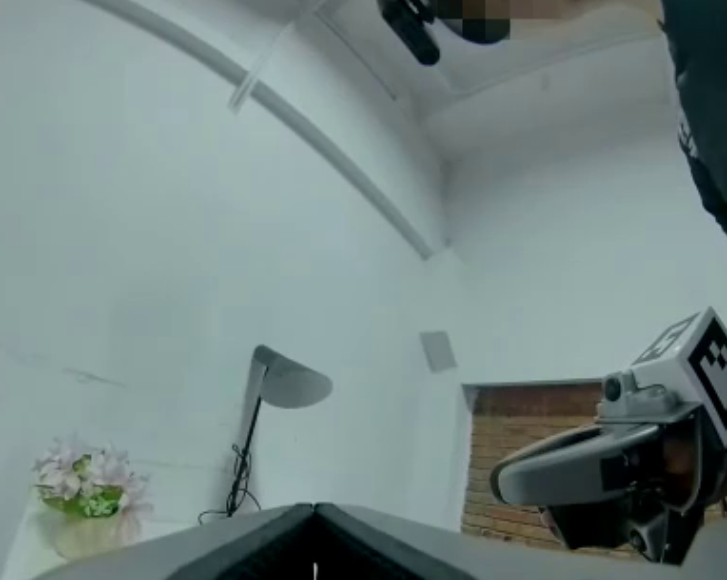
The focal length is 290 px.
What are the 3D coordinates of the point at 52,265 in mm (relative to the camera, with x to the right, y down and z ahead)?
(-628, -98, 403)

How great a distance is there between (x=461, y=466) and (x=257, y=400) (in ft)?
3.78

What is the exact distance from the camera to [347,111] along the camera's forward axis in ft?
4.59

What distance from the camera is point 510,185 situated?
1.83m

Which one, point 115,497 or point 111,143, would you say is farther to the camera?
point 111,143

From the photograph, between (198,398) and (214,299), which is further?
(214,299)

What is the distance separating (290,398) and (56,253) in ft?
1.99

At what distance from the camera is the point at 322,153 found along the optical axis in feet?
4.07

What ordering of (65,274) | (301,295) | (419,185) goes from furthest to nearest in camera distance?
(419,185) > (301,295) > (65,274)

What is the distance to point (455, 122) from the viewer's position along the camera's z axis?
2.06 m

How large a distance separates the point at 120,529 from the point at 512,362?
1.51 m

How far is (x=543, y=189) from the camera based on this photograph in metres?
1.69

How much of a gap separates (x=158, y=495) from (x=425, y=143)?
247.2 cm

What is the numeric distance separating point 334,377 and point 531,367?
945mm

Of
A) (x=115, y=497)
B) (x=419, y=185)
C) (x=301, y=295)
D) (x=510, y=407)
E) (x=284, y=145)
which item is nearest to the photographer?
(x=115, y=497)

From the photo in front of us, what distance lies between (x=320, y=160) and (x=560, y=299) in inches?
49.72

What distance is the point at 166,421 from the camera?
0.50 meters

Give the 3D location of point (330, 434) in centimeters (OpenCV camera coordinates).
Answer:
(-10.1, 47.7, 86.6)

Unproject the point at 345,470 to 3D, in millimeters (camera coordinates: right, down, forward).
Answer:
(-46, 626, 873)

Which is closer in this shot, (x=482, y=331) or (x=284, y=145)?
(x=284, y=145)

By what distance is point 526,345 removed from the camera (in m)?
1.32

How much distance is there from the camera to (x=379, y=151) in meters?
1.53

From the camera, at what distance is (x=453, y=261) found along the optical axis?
1746mm
